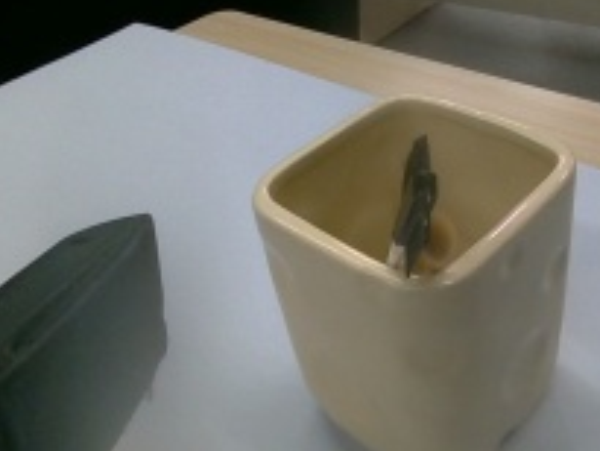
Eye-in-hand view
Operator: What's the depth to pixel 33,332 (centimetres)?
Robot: 7.0 cm, roughly.
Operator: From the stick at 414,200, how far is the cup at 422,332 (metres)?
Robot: Estimated: 0.046 m.
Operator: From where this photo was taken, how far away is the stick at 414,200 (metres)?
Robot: I'd say 0.140 m.
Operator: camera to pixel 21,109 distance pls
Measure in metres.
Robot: Roughly 0.538 m from the viewpoint.
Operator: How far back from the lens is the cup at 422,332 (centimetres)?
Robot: The depth is 16.9 cm.
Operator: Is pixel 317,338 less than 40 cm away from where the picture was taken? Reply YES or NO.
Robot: YES
